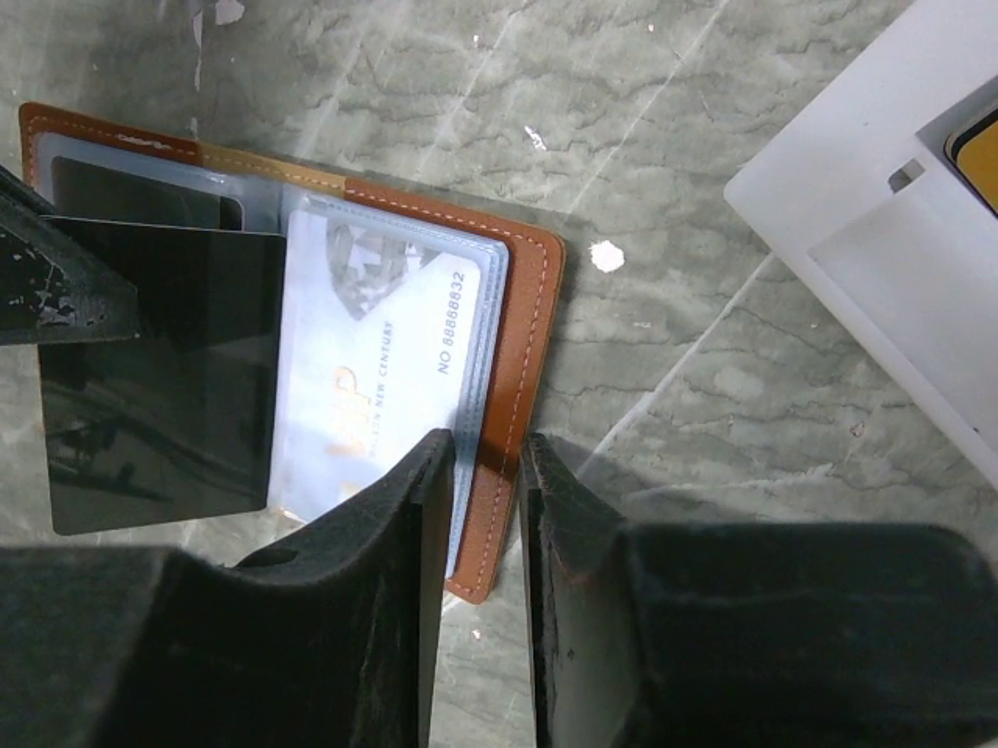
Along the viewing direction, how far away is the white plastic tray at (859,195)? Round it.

8 cm.

